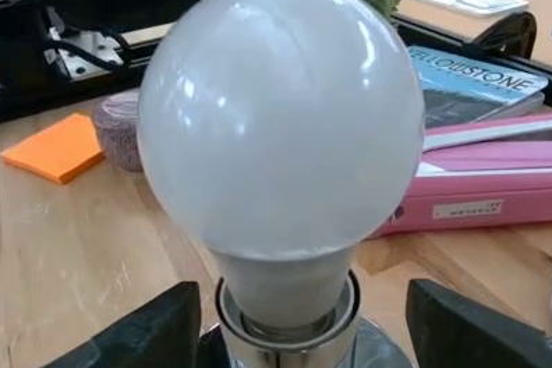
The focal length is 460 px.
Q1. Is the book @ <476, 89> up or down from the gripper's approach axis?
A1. It's up in the gripper's frame.

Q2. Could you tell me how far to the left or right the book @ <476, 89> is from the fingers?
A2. Just about 16 centimetres to the right.

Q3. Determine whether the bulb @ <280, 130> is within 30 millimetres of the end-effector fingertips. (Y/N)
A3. N.

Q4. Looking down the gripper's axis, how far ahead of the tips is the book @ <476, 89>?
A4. Roughly 28 centimetres.

